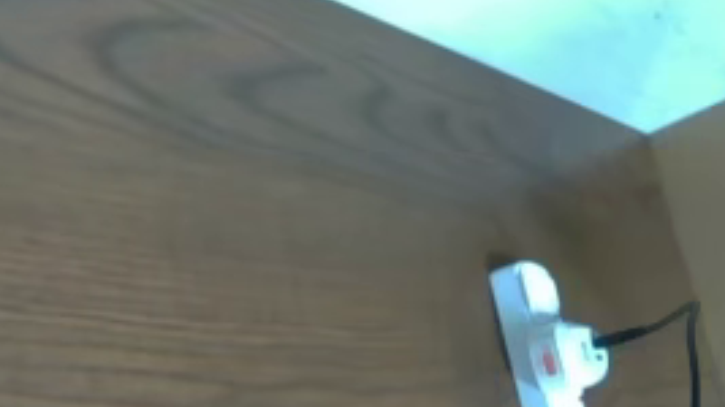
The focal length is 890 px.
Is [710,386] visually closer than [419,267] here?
No

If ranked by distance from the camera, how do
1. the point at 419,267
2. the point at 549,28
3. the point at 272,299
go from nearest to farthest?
the point at 272,299 < the point at 419,267 < the point at 549,28

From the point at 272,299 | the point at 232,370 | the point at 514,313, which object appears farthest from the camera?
the point at 514,313

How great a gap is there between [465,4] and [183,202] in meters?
0.362

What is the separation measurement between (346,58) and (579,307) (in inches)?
13.11

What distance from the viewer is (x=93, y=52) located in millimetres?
490

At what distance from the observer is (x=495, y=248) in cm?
76.2

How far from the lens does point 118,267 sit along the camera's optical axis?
0.447 meters

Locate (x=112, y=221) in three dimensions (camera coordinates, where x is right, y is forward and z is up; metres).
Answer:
(-0.133, 0.455, -0.009)

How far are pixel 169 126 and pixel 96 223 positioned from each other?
92 millimetres

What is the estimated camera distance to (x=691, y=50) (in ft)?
3.121

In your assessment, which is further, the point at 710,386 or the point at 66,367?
the point at 710,386

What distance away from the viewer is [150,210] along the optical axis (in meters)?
0.479

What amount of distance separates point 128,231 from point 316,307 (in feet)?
0.471

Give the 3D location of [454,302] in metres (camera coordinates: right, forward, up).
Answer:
(0.068, 0.683, -0.076)

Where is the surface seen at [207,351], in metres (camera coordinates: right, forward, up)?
(-0.085, 0.472, -0.081)

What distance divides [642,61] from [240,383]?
2.074ft

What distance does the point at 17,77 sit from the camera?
0.443 metres

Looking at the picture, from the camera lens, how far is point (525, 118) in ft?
2.973

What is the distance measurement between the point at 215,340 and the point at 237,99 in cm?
16.9

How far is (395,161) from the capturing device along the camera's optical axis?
27.21 inches

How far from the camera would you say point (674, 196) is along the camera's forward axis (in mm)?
1112
